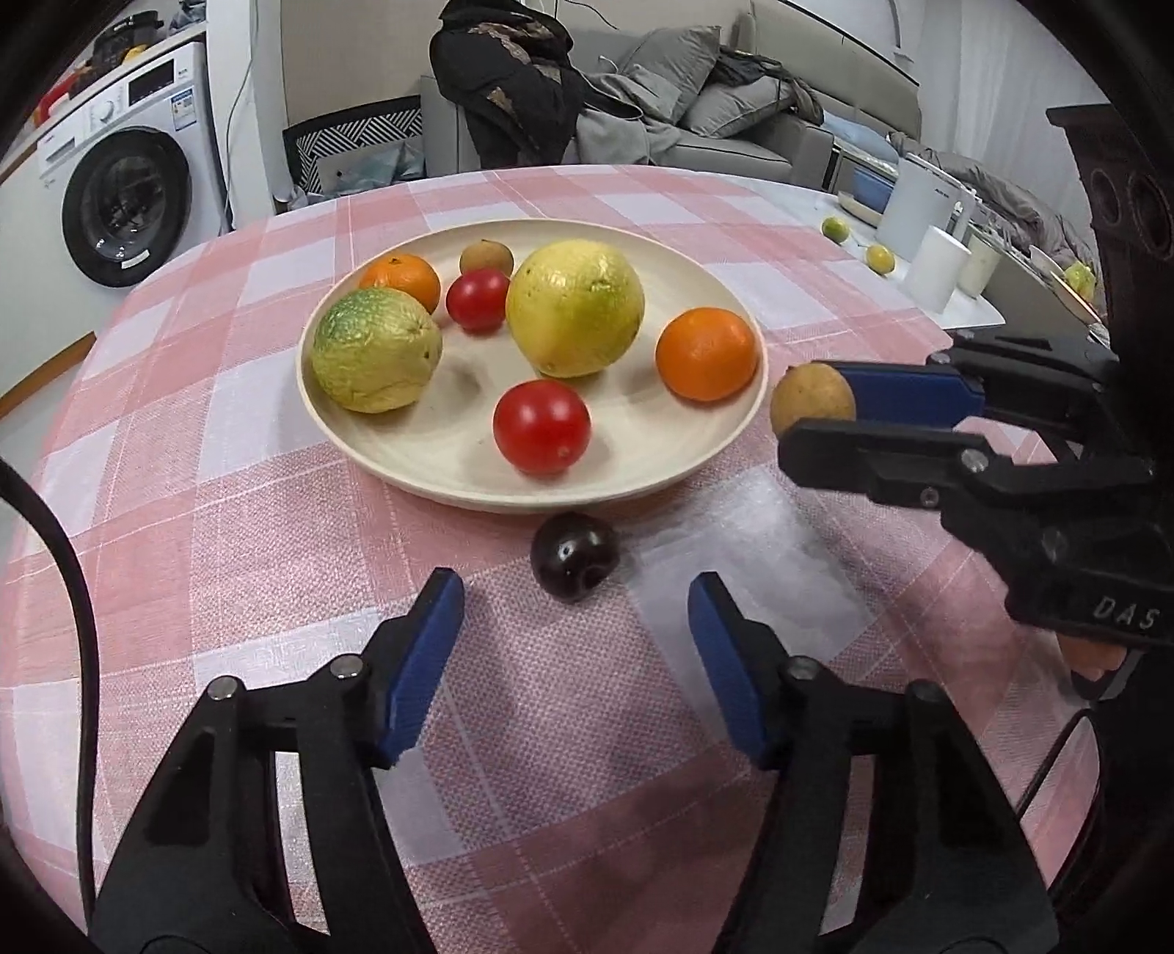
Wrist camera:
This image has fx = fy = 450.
The camera defines the axes x right, y down, z forward. What's the position of the dark plum relative to it in cm?
(0.0, 2.5, 11.9)
